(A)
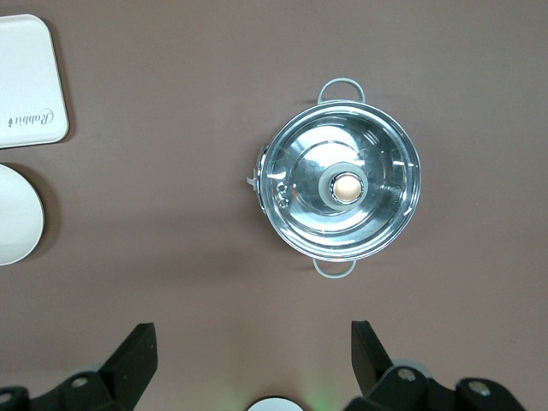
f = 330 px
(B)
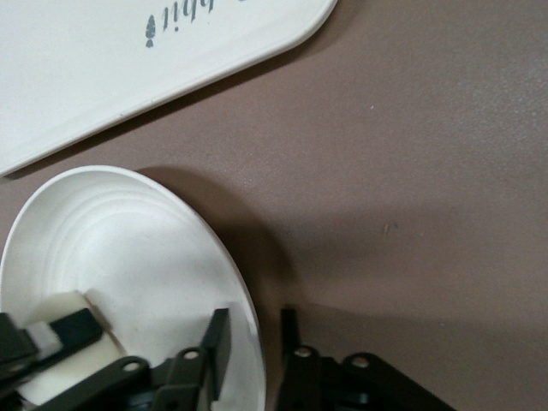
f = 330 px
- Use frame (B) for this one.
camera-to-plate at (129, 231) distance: 0.187 m
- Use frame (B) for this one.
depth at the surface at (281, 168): 0.159 m
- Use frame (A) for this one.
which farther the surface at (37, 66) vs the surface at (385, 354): The surface at (37, 66)
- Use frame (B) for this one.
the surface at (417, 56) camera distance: 0.132 m
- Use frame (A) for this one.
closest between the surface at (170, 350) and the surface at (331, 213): The surface at (331, 213)
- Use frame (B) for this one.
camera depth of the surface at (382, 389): 0.095 m
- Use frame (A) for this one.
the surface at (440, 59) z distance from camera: 0.589 m
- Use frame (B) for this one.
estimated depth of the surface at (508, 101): 0.122 m
